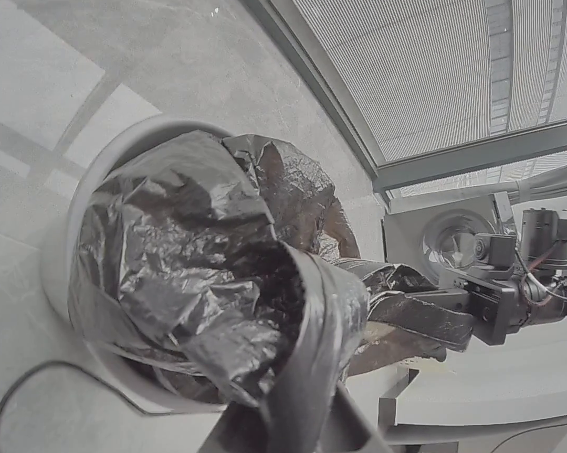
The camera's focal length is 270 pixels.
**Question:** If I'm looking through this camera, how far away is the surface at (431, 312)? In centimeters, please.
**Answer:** 21.0 cm

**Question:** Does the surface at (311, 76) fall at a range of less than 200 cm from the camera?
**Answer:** yep

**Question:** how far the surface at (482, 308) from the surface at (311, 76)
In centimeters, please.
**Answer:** 90.6 cm

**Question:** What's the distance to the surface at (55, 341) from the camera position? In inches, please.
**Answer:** 10.0 in

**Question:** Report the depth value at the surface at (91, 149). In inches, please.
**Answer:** 12.5 in

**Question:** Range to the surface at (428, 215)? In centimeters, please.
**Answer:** 150.1 cm

